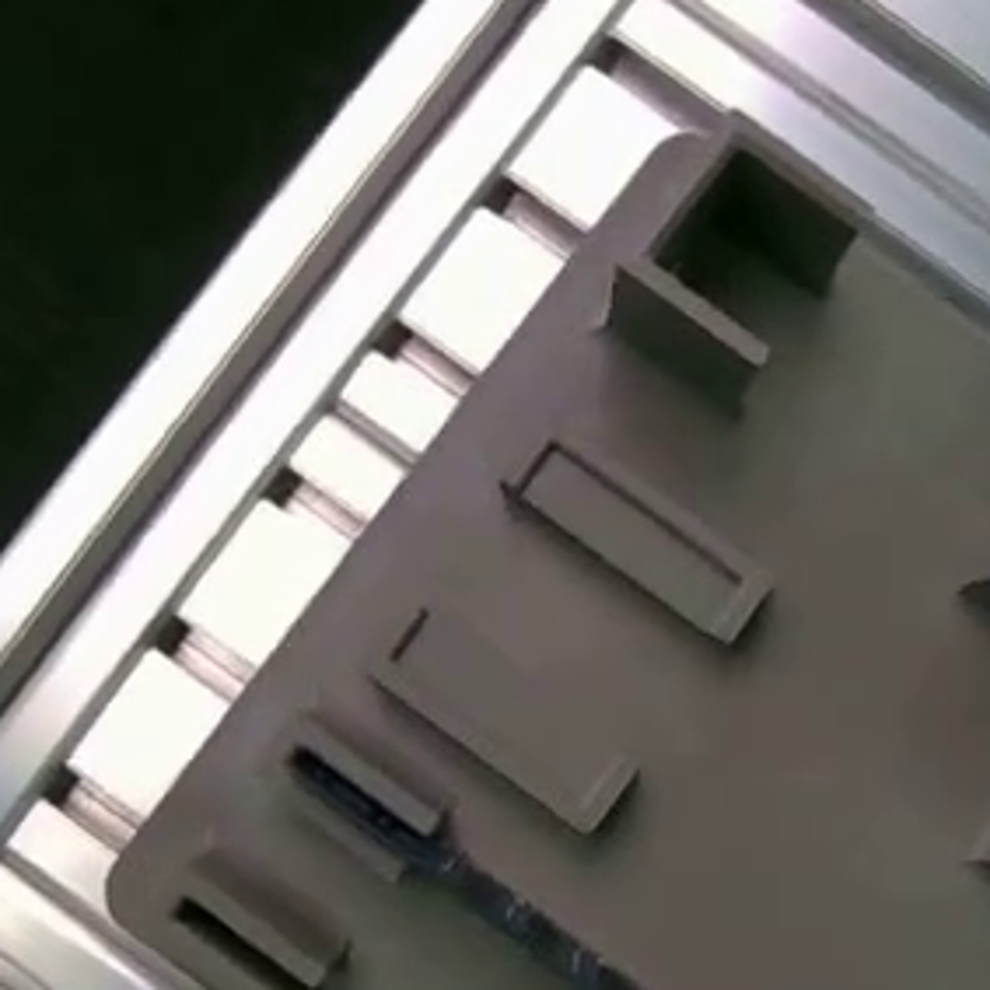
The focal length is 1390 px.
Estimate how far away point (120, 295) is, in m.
1.108
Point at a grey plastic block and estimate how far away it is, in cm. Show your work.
Pixel: (442, 666)
Edges: (400, 636), (617, 796)
Size in pixels = √((617 - 400)² + (796 - 636)²) = 270 px
Real size ≈ 5.4 cm
Distance = focal length · real size / size in pixels = 1390 · 5.4 / 270 = 27.8 cm
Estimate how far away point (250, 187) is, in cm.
111.4
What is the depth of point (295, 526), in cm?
29.8
